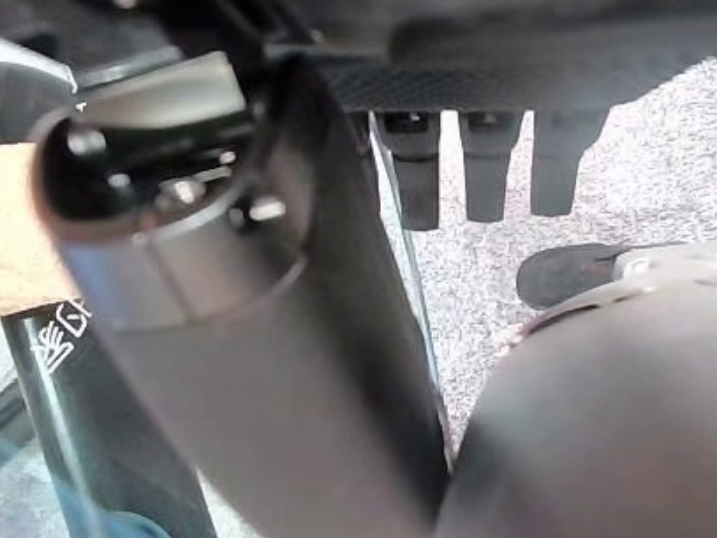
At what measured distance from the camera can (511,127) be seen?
0.344 feet

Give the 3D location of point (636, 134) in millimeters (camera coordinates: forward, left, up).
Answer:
(528, -298, 145)

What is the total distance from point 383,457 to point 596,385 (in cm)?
6.6

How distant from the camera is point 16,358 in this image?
413 mm

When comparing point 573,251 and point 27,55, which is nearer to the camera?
point 27,55

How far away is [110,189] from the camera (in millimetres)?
61

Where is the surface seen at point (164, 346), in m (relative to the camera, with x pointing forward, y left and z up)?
(0.065, 0.022, -0.009)

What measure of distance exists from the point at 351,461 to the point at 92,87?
59 millimetres

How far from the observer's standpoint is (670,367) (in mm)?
116

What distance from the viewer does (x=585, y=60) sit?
5.9 centimetres

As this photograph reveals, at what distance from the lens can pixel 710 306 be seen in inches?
5.40

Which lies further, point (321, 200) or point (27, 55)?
point (27, 55)

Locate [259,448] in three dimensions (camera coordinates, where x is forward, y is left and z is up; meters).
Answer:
(0.078, 0.013, -0.025)

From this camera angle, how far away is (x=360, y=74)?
66 mm

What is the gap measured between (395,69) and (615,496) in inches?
3.39

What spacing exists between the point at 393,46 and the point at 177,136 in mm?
26

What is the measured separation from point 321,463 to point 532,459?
0.188 feet

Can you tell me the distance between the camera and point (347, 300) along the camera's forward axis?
0.227 feet

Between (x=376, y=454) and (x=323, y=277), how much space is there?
34 millimetres

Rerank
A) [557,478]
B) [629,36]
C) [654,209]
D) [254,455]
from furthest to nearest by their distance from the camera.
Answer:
[654,209], [557,478], [254,455], [629,36]

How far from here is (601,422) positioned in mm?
112

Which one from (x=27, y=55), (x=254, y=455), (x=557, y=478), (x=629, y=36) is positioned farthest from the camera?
(x=27, y=55)

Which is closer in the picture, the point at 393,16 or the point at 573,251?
the point at 393,16
